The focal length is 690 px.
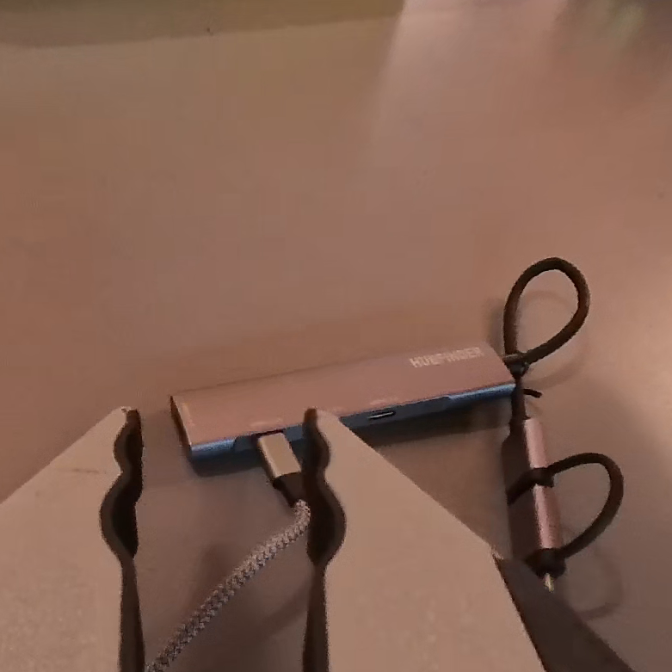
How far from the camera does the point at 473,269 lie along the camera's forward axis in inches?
10.90

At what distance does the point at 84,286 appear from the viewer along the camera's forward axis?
218 millimetres

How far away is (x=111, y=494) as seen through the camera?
98mm

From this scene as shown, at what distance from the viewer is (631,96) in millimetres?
385

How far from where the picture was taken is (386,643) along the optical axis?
7.7 centimetres

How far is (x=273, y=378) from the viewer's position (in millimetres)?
207

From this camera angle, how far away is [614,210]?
32.4 centimetres

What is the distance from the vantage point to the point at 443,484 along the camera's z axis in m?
0.212

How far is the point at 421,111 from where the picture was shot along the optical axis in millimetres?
330
